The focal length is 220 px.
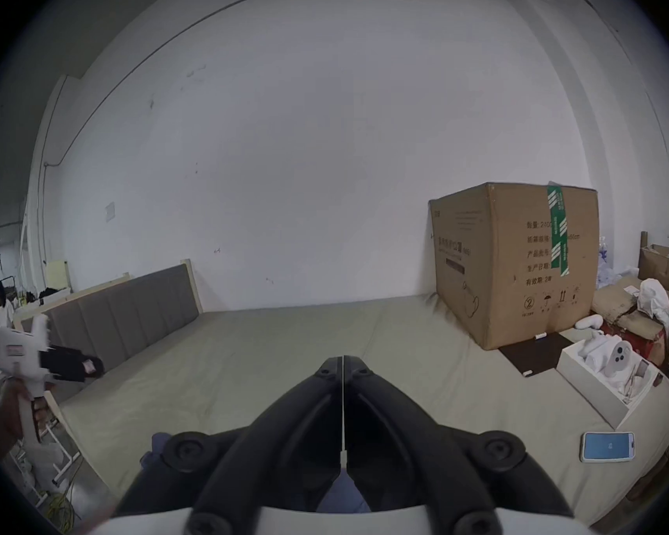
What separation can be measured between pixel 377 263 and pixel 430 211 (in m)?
0.396

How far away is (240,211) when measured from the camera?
1.208 metres

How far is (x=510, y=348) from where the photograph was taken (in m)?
0.512

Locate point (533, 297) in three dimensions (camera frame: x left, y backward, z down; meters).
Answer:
(-0.599, -0.489, 0.091)

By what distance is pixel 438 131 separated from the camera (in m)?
0.973

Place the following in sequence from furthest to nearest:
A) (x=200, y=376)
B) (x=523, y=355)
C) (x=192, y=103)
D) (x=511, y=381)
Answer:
(x=192, y=103)
(x=200, y=376)
(x=523, y=355)
(x=511, y=381)

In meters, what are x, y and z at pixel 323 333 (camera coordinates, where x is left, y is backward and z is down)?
(0.047, -0.869, 0.268)

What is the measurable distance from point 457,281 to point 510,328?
30.5 cm

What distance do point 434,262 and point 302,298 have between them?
2.518 feet

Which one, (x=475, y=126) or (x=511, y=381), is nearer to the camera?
(x=511, y=381)

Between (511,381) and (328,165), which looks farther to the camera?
(328,165)

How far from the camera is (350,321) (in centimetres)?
94.1

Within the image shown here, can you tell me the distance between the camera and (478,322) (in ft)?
2.000

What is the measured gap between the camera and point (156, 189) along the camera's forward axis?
1258 mm

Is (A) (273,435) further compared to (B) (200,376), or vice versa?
(B) (200,376)

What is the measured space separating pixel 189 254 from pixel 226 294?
0.392m

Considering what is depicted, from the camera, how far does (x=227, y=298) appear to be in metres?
1.331

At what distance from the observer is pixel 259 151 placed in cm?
112.4

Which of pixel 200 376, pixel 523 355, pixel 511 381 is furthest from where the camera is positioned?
pixel 200 376

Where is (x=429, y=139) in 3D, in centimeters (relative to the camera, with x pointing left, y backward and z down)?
(-50.3, -99.2, -68.9)

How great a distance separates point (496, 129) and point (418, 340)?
4.152ft

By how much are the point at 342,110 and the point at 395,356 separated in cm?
121.4

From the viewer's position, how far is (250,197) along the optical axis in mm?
1184
